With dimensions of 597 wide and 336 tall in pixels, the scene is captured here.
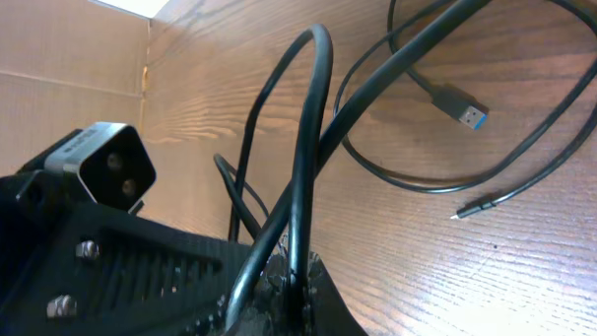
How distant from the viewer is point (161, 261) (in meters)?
0.109

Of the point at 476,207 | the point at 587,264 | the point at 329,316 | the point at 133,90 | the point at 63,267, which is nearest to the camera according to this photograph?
the point at 329,316

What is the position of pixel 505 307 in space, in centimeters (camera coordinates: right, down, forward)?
(13.5, 9.1, 21.0)

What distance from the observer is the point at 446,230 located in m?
0.241

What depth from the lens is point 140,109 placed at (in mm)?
854

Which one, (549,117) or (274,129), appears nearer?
(549,117)

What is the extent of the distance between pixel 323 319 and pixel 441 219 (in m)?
0.208

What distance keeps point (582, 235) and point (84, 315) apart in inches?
9.57

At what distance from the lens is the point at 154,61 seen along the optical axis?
2.646ft

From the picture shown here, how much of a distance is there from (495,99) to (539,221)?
84mm

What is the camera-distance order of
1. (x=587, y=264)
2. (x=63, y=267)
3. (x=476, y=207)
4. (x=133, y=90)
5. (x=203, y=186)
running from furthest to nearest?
(x=133, y=90) → (x=203, y=186) → (x=476, y=207) → (x=587, y=264) → (x=63, y=267)

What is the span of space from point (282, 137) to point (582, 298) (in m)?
0.298

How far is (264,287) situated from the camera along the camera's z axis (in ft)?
0.256

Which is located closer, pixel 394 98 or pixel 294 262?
pixel 294 262

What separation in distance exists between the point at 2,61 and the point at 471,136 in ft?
2.916

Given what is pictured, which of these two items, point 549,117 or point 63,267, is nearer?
point 63,267

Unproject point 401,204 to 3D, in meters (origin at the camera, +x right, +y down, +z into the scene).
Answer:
(0.086, 0.031, 0.270)

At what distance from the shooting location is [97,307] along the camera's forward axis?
0.095m

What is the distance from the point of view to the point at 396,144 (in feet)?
0.906

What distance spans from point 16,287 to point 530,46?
0.284 m

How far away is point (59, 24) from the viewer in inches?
28.22

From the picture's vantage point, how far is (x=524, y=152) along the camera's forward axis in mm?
207

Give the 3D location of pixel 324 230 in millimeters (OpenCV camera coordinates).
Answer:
(27, 64, 332)
